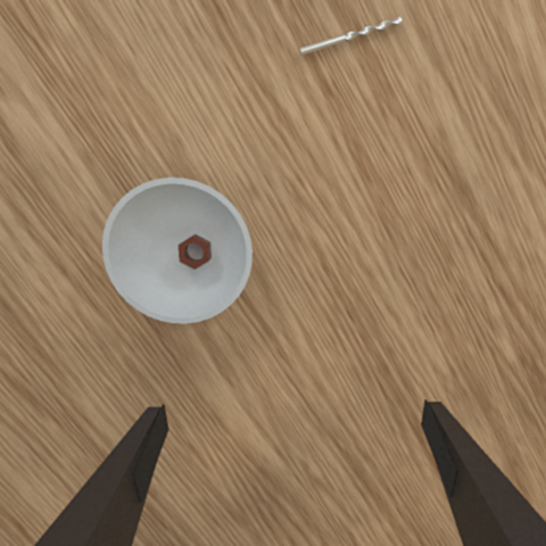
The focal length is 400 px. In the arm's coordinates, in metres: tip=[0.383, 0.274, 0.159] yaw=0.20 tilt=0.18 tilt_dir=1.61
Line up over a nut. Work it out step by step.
Nut: pixel (187, 257)
Where the gripper would land: (288, 311)
Error right in the picture ≈ -0.054 m
Error up in the picture ≈ 0.035 m
Picture right, in the arm's axes = (cos(yaw), sin(yaw)) = (cos(0.20), sin(0.20)) = (0.980, 0.199)
Picture up, in the arm's axes = (-sin(yaw), cos(yaw)) = (-0.199, 0.980)
Move = error right × picture right + error up × picture up = -0.054 × (0.980, 0.199) + 0.035 × (-0.199, 0.980) = (-0.060, 0.024) m
New position = tip + move = (0.383, 0.274) + (-0.060, 0.024) = (0.323, 0.298) m
Distance to move = √((-0.060)² + 0.024²) = 0.065 m
Lined up before moving (within 0.02 m)? 0.065 ≥ 0.02, so no
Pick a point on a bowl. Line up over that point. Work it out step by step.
Bowl: pixel (155, 250)
Where the gripper would land: (288, 311)
Error right in the picture ≈ -0.073 m
Error up in the picture ≈ 0.038 m
Picture right, in the arm's axes = (cos(yaw), sin(yaw)) = (cos(0.20), sin(0.20)) = (0.980, 0.199)
Picture up, in the arm's axes = (-sin(yaw), cos(yaw)) = (-0.199, 0.980)
Move = error right × picture right + error up × picture up = -0.073 × (0.980, 0.199) + 0.038 × (-0.199, 0.980) = (-0.079, 0.023) m
New position = tip + move = (0.383, 0.274) + (-0.079, 0.023) = (0.304, 0.297) m
Distance to move = √((-0.079)² + 0.023²) = 0.082 m
Lined up before moving (within 0.02 m)? 0.082 ≥ 0.02, so no
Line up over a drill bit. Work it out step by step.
Drill bit: pixel (347, 36)
Where the gripper would land: (288, 311)
Error right in the picture ≈ 0.033 m
Error up in the picture ≈ 0.146 m
Picture right, in the arm's axes = (cos(yaw), sin(yaw)) = (cos(0.20), sin(0.20)) = (0.980, 0.199)
Picture up, in the arm's axes = (-sin(yaw), cos(yaw)) = (-0.199, 0.980)
Move = error right × picture right + error up × picture up = 0.033 × (0.980, 0.199) + 0.146 × (-0.199, 0.980) = (0.003, 0.150) m
New position = tip + move = (0.383, 0.274) + (0.003, 0.150) = (0.386, 0.424) m
Distance to move = √(0.003² + 0.150²) = 0.150 m
Lined up before moving (within 0.02 m)? 0.150 ≥ 0.02, so no
